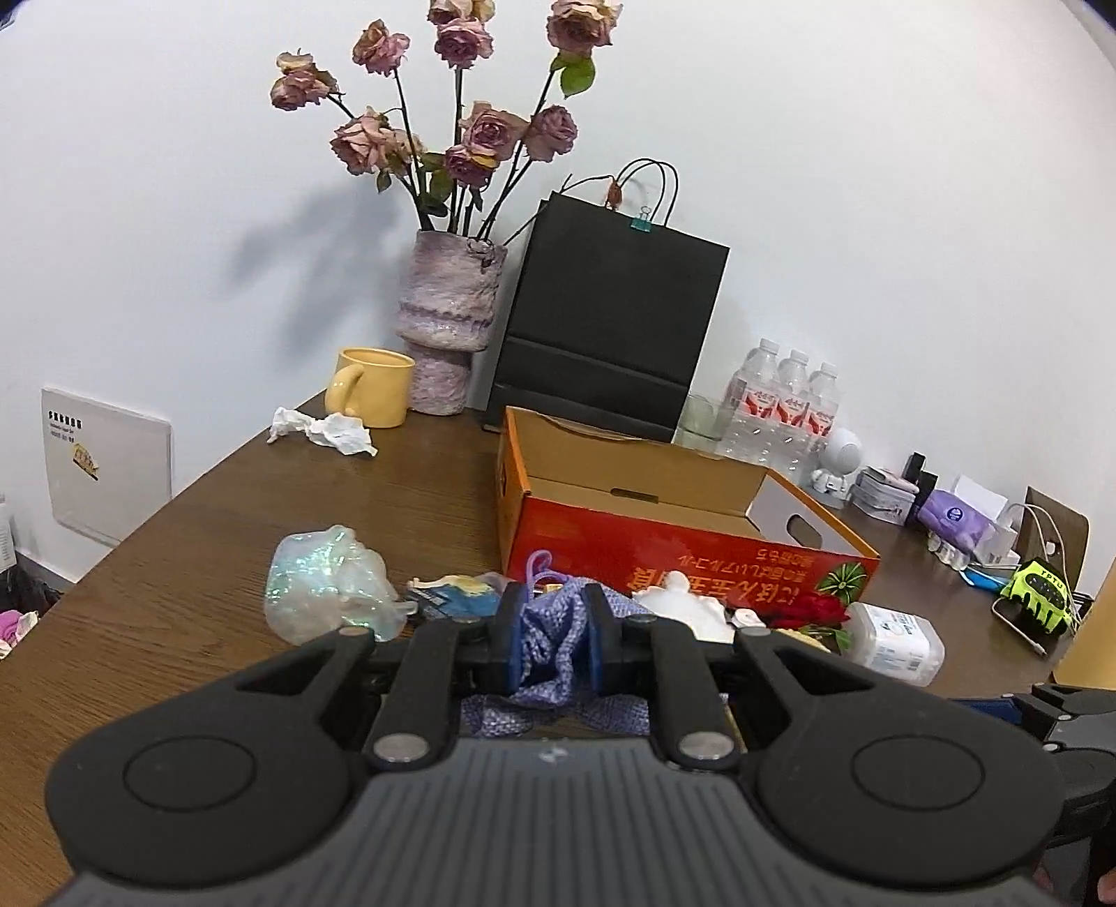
Give me the signed offset of the vase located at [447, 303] from the camera along each of the axes x forward, y left, z up, in m. -> (0.617, 0.136, 0.205)
Determine the vector, in m, from the camera's origin to the yellow mug, with components along x forward, y left, z up. -> (0.557, 0.210, 0.090)
